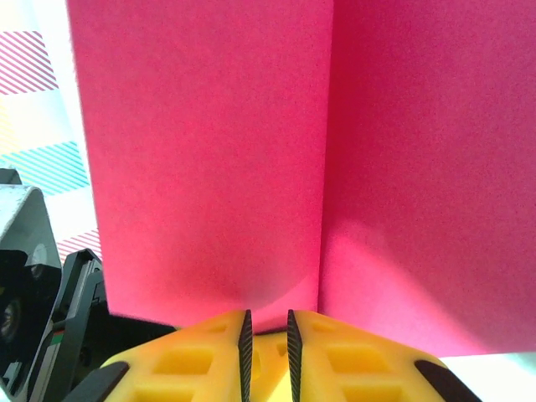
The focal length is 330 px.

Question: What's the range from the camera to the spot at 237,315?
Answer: ~84 millimeters

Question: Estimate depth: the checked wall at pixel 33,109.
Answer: ~524 millimeters

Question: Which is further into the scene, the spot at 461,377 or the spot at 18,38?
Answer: the spot at 18,38

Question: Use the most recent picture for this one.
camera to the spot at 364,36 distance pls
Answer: ~85 millimeters

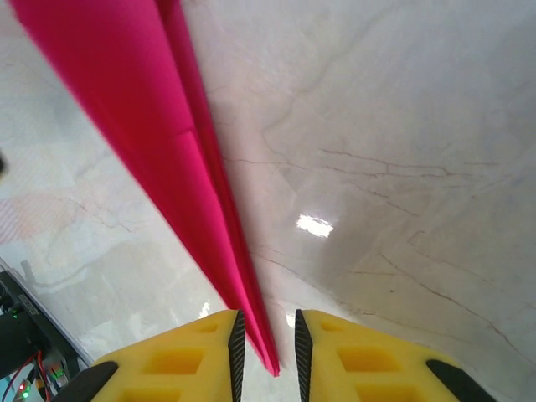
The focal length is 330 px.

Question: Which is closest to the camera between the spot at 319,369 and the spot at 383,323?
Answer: the spot at 319,369

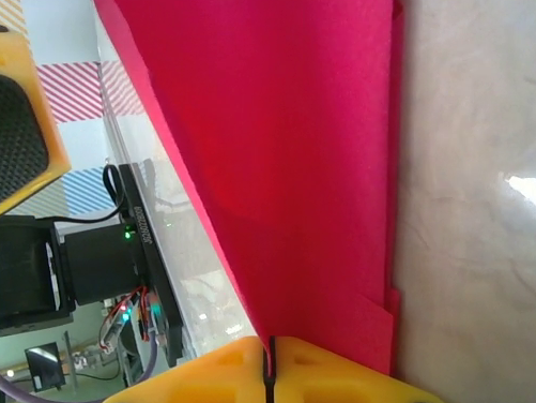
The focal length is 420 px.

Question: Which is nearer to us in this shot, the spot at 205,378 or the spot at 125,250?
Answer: the spot at 205,378

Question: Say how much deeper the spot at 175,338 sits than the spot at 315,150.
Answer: ~236 millimeters

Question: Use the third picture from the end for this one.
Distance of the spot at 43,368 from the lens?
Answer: ~120 millimeters

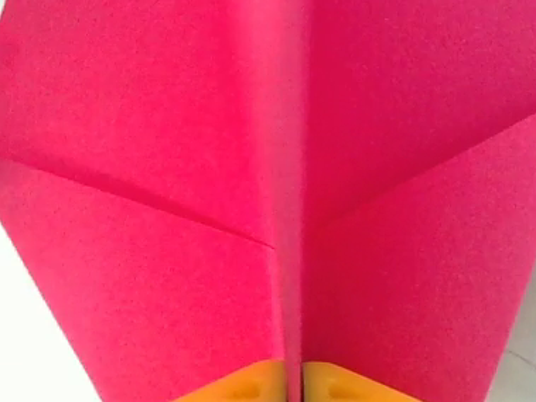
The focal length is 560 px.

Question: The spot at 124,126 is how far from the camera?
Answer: ~93 millimeters

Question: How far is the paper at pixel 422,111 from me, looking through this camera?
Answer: ~85 millimeters

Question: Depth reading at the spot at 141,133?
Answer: ~93 millimeters

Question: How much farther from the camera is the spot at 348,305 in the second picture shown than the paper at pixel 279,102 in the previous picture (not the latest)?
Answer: 25 millimeters

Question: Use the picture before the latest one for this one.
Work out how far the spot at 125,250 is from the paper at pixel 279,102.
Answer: ~308 millimeters

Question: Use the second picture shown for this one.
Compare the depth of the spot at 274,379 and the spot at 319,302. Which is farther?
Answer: the spot at 274,379

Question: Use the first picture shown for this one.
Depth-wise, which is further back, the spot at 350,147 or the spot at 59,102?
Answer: the spot at 59,102

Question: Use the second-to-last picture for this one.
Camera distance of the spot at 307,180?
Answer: ~74 millimeters

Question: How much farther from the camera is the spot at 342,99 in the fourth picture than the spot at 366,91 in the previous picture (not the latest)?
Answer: 25 millimeters

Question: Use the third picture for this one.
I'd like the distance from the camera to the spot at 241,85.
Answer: ~73 millimeters

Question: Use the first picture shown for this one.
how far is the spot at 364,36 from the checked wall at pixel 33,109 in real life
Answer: ~601 millimeters

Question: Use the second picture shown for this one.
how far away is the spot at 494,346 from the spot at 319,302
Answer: ~46 millimeters

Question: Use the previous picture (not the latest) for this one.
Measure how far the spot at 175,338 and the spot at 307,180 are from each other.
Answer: ~266 millimeters

